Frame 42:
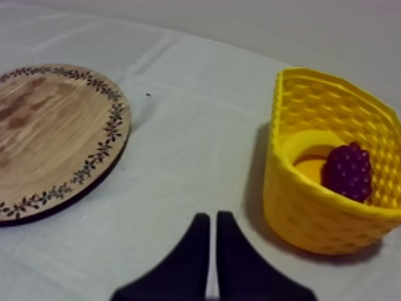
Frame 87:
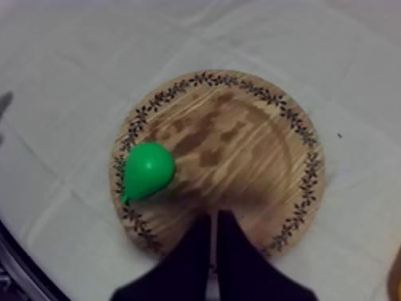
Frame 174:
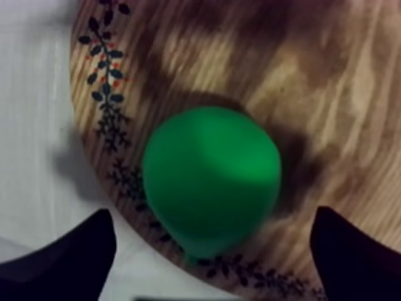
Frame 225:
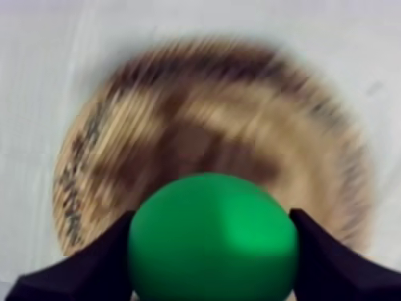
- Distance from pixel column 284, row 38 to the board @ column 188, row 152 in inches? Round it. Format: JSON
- {"estimate_in": 5}
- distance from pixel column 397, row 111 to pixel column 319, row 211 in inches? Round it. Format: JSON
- {"estimate_in": 5}
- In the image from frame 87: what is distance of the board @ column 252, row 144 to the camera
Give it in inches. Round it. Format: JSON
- {"estimate_in": 18}
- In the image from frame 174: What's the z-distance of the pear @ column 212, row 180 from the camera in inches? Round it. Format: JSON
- {"estimate_in": 5}
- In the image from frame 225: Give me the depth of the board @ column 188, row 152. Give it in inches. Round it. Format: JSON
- {"estimate_in": 11}
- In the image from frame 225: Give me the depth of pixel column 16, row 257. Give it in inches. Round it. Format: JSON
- {"estimate_in": 12}
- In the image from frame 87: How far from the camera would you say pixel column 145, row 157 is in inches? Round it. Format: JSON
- {"estimate_in": 16}
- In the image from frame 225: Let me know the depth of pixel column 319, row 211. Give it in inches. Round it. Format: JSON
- {"estimate_in": 11}
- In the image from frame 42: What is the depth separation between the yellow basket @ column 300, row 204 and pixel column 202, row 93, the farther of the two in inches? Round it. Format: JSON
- {"estimate_in": 9}
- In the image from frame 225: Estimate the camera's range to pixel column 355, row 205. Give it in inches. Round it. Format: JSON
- {"estimate_in": 10}
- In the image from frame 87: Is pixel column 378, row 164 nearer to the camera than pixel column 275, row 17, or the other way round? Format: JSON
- {"estimate": "pixel column 378, row 164"}
